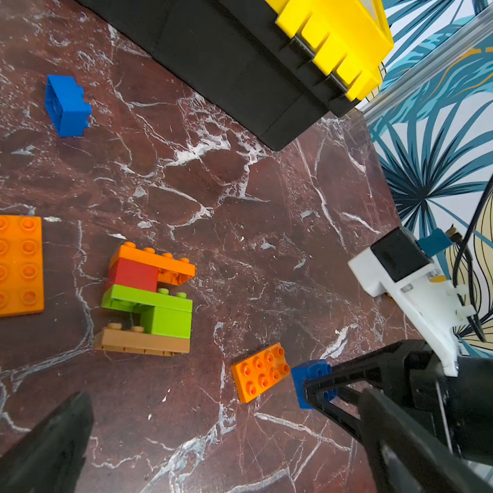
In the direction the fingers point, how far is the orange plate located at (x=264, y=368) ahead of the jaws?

Roughly 12.9cm ahead of the tips.

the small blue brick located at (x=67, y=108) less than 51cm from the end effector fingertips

Yes.

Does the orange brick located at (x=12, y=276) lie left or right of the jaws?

Left, as far as I can tell.

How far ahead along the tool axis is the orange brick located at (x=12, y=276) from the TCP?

Roughly 9.2cm.

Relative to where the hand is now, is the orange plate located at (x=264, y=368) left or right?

That's right.

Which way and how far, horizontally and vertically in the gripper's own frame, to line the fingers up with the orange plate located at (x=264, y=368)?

The gripper should go 4.1cm right and 13.6cm down.

